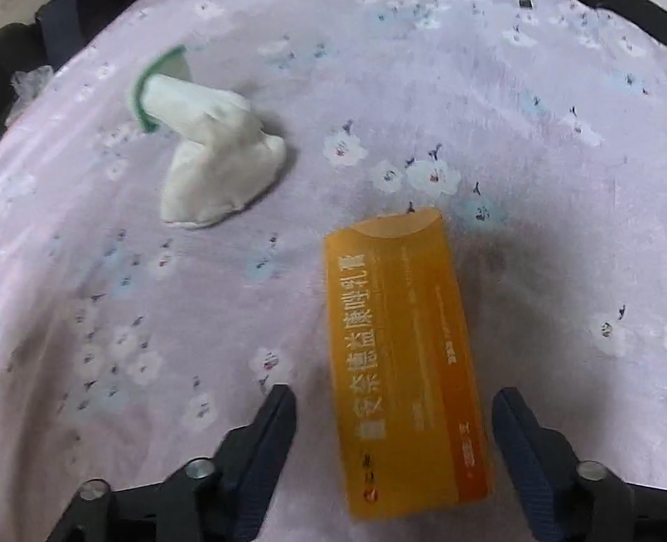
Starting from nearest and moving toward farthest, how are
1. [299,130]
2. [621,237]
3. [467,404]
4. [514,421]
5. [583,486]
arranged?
[583,486]
[514,421]
[467,404]
[621,237]
[299,130]

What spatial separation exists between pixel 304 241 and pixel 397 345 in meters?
0.07

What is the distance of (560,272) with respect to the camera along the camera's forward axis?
0.14 meters

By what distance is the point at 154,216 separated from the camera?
210 mm

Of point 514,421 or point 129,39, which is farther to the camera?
point 129,39

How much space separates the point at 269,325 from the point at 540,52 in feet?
0.80

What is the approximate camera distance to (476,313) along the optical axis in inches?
5.70

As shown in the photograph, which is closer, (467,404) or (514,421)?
(514,421)

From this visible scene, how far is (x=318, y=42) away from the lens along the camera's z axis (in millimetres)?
255

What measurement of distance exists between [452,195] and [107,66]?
0.42 meters

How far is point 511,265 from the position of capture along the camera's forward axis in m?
0.15

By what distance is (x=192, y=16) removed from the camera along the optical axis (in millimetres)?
346

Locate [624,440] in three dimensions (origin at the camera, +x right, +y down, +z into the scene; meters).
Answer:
(0.109, 0.065, 0.107)

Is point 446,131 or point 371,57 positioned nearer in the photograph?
point 446,131

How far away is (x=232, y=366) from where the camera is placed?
159 mm

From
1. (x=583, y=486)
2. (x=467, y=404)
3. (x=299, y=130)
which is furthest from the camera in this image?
(x=299, y=130)

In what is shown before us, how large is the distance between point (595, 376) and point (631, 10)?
1.099 feet

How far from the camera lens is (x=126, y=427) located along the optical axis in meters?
0.16

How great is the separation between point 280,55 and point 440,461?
277 mm

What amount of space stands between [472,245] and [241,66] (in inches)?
8.78

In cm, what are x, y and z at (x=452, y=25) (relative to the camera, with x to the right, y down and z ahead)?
(8.0, -18.5, 23.7)

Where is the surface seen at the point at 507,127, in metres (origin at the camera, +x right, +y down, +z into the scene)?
(0.090, -0.079, 0.183)

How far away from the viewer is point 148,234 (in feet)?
0.67
